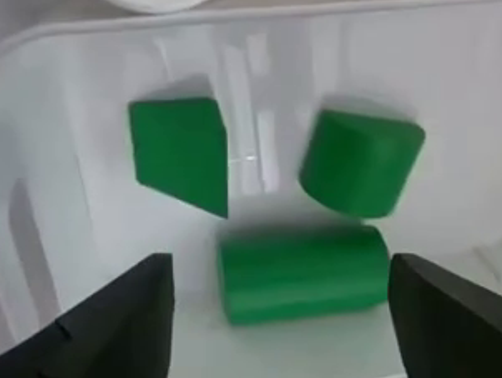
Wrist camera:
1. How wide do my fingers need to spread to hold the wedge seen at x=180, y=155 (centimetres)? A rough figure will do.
Somewhere near 3 cm.
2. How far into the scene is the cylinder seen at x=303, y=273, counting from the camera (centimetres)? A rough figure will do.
Roughly 20 cm.
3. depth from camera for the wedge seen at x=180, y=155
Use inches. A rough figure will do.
Estimated at 7 in.
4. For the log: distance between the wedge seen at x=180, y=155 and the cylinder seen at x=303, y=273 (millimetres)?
Estimated: 65 mm.
